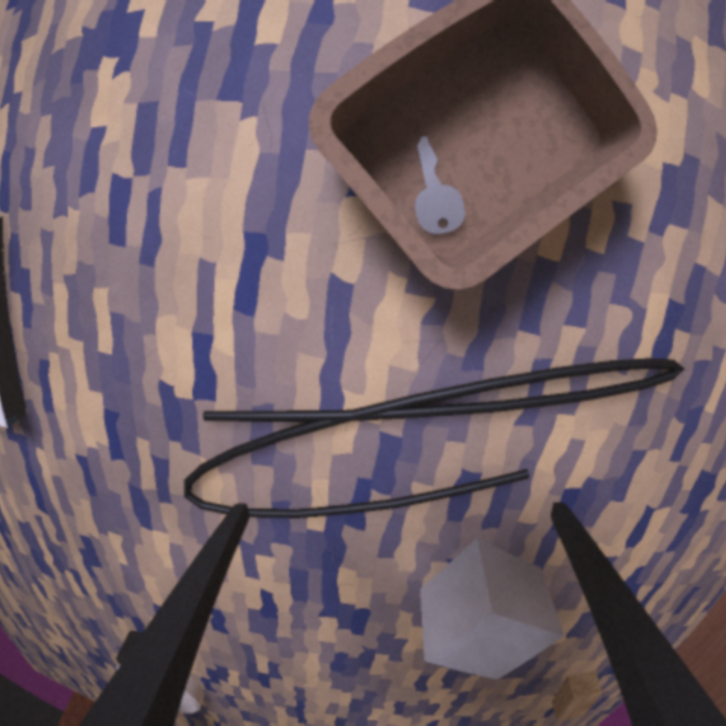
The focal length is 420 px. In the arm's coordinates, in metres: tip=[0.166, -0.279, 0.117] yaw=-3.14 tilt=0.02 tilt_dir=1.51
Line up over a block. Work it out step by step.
Block: at (577, 696)
Where the gripper would land: (399, 411)
Offset right in the image ~ 0.147 m
Offset up in the image ~ -0.269 m
Image right, in the arm's axes = (cos(yaw), sin(yaw)) = (cos(-3.14), sin(-3.14)) = (-1.000, -0.002)
Image up, in the arm's axes = (-sin(yaw), cos(yaw)) = (0.002, -1.000)
Move = offset right * image right + offset up * image up = 0.147 * (-1.000, -0.002) + (-0.269) * (0.002, -1.000) = (-0.148, 0.269) m
New position = tip + move = (0.166, -0.279) + (-0.148, 0.269) = (0.018, -0.010) m
Distance to move = sqrt((-0.148)**2 + 0.269**2) = 0.307 m
Lined up to begin with (within 0.02 m)? 0.307 >= 0.02, so no
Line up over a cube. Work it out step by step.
Cube: at (487, 613)
Where the gripper would land: (399, 411)
Offset right in the image ~ 0.040 m
Offset up in the image ~ -0.082 m
Image right, in the arm's axes = (cos(yaw), sin(yaw)) = (cos(-3.14), sin(-3.14)) = (-1.000, -0.002)
Image up, in the arm's axes = (-sin(yaw), cos(yaw)) = (0.002, -1.000)
Move = offset right * image right + offset up * image up = 0.040 * (-1.000, -0.002) + (-0.082) * (0.002, -1.000) = (-0.040, 0.082) m
New position = tip + move = (0.166, -0.279) + (-0.040, 0.082) = (0.126, -0.197) m
Distance to move = sqrt((-0.040)**2 + 0.082**2) = 0.091 m
Lined up to begin with (within 0.02 m)? 0.091 >= 0.02, so no
